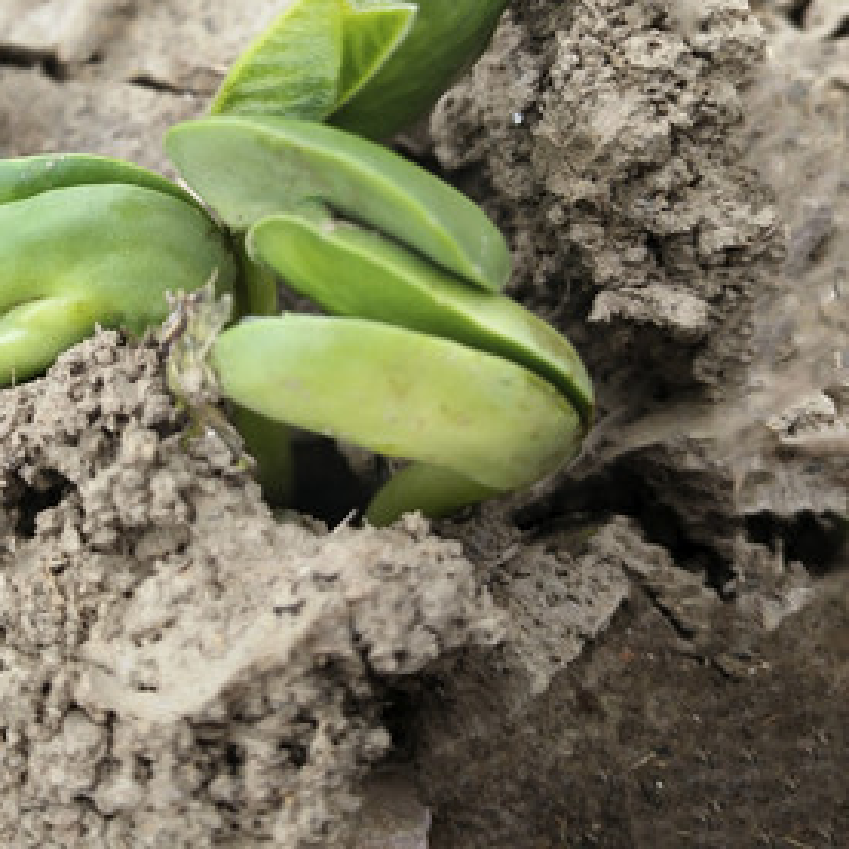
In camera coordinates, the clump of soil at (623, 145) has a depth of 0.106 m.
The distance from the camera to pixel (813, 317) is 0.109 m.
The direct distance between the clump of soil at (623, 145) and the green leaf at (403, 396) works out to 0.023 m.
